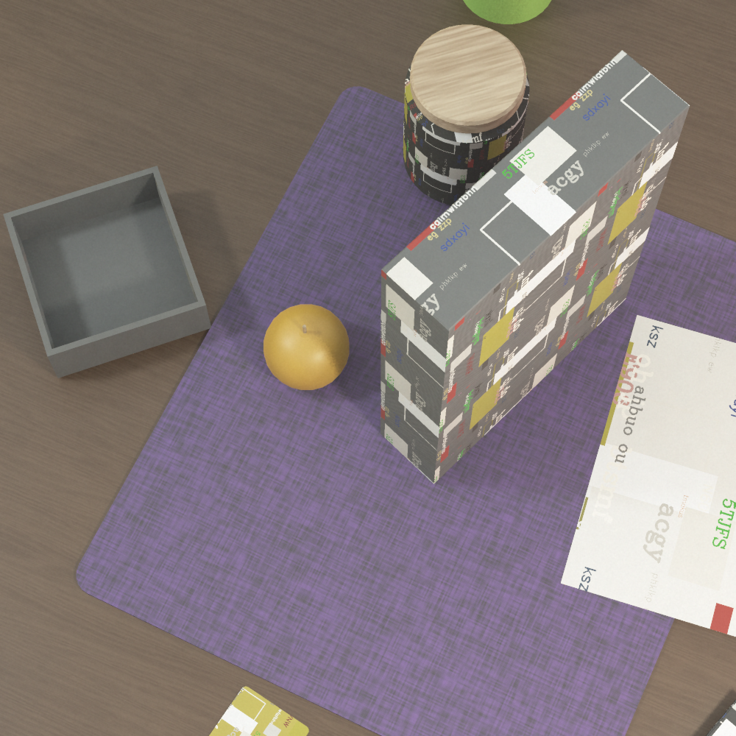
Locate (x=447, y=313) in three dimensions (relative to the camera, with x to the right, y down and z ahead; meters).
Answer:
(0.044, -0.030, 0.956)

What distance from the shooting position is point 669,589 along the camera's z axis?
118.6 cm

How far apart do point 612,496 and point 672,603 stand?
85 millimetres

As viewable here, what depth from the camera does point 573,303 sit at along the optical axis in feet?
3.751

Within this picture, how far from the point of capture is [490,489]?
3.980 feet

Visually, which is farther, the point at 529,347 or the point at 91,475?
the point at 91,475

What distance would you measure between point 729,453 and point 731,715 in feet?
0.616

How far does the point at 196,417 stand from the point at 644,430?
0.319 metres

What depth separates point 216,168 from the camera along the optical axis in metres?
1.309

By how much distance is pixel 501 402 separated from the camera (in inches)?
46.98

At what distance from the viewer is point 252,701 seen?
1.162 m

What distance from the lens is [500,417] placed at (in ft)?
4.025

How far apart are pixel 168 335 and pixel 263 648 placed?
237 mm

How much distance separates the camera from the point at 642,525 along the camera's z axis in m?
1.203

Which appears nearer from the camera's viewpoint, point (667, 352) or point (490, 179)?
point (490, 179)

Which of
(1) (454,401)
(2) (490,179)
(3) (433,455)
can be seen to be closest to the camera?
(2) (490,179)

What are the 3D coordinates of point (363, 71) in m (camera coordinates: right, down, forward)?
(-0.004, -0.229, 1.339)
